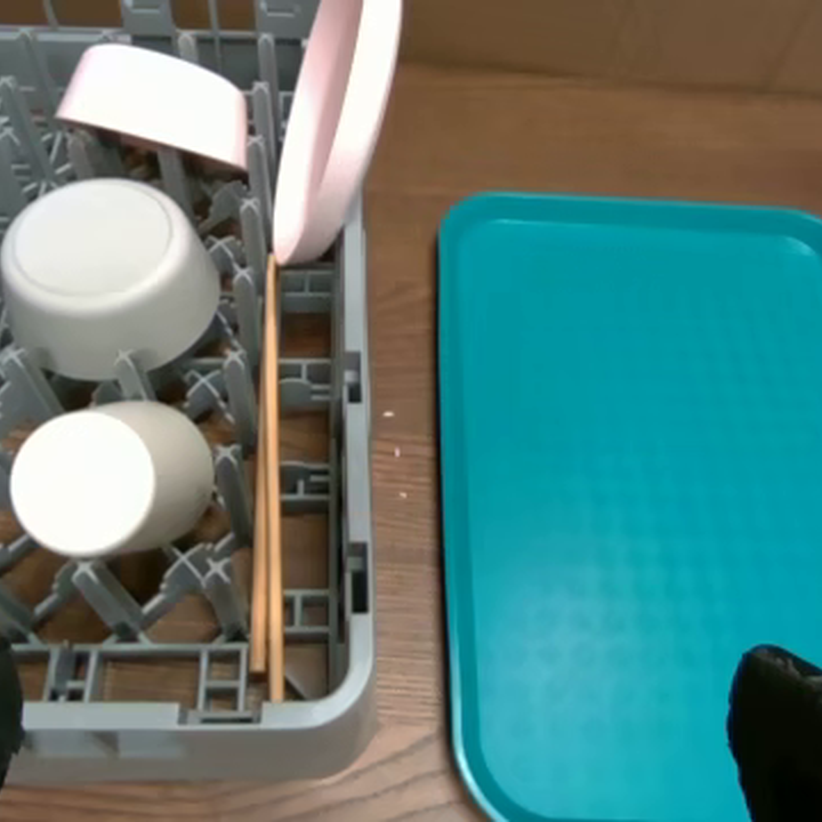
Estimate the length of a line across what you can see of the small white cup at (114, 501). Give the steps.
True size ≈ 5.8 cm
Endpoints: (100, 408), (122, 552)
Apparent size = √((122 − 100)² + (552 − 408)²) = 146 px
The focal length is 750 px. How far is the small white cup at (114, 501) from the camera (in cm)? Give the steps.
Distance = focal length × true size ÷ apparent size = 750 × 5.8 ÷ 146 = 29.8 cm
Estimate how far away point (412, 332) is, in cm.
48.7
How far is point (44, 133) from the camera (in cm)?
54.1
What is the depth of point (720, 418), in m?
0.46
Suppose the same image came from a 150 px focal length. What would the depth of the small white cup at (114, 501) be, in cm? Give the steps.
Distance = focal length × true size ÷ apparent size = 150 × 5.8 ÷ 146 = 6.0 cm
